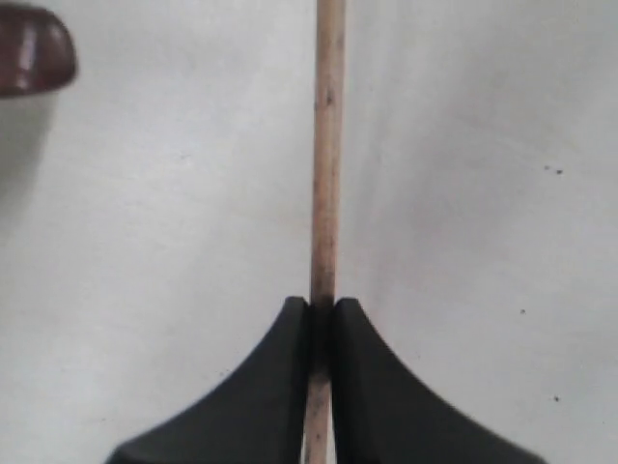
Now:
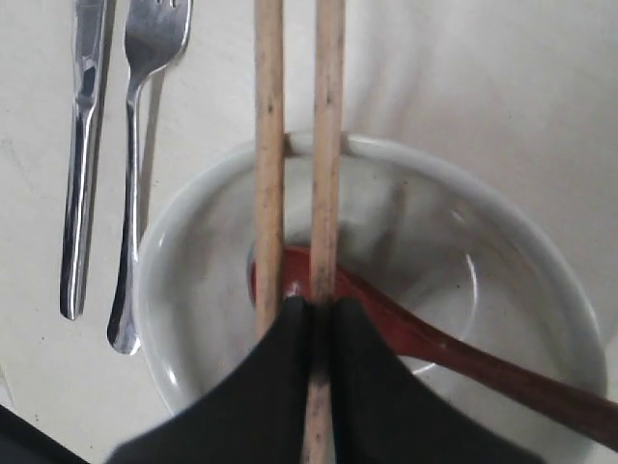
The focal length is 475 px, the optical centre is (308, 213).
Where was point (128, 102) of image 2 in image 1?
out of view
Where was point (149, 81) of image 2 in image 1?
out of view
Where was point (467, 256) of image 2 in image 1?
out of view
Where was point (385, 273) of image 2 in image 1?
out of view
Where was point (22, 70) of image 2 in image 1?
out of view
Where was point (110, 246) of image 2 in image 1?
out of view
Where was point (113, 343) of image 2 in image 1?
out of view
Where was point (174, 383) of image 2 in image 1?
out of view
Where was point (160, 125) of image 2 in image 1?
out of view
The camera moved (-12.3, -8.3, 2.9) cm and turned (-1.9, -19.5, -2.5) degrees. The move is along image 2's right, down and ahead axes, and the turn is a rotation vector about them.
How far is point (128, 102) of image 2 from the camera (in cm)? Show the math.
In image 1: out of view, so can't triangulate
Estimated depth ≈ 19.0 cm
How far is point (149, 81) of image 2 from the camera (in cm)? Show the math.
In image 1: out of view, so can't triangulate
Estimated depth ≈ 18.4 cm
